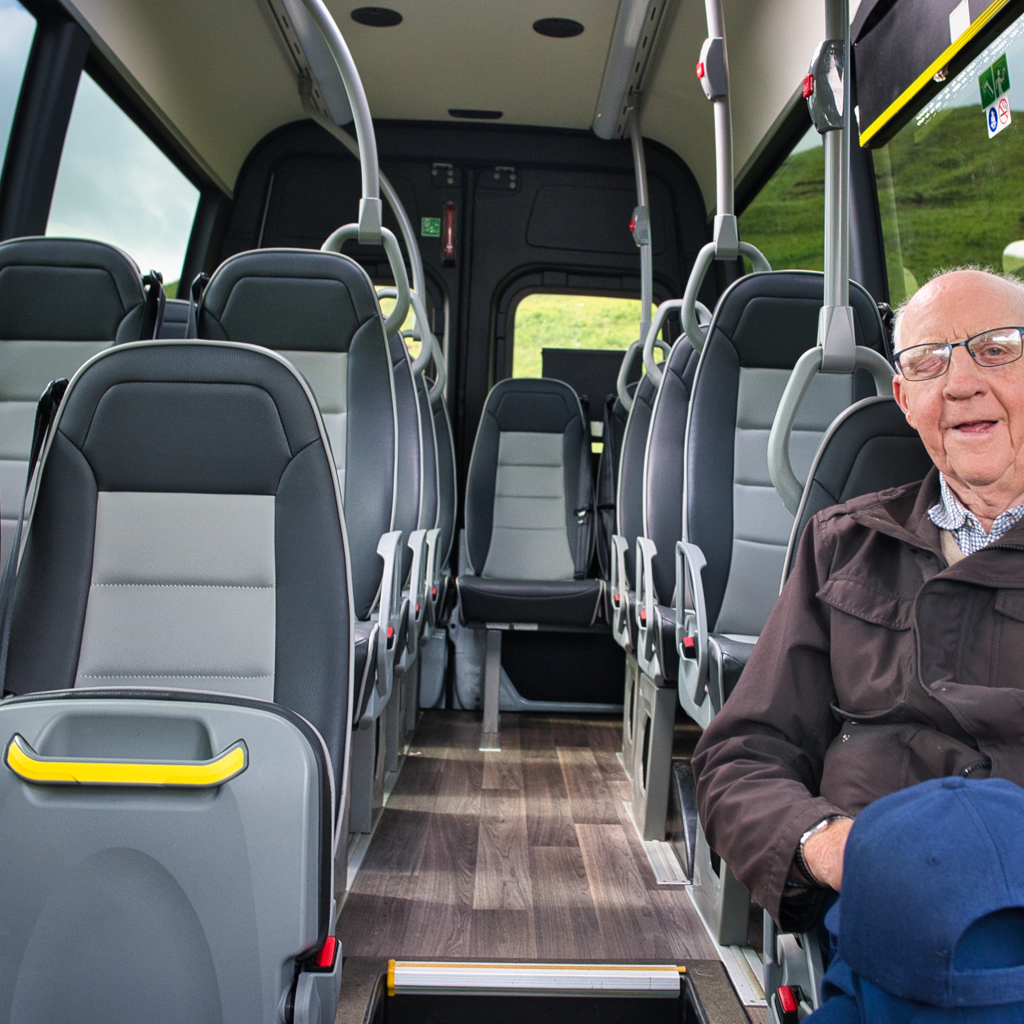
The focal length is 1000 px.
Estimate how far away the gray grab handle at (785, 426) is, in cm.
169.4
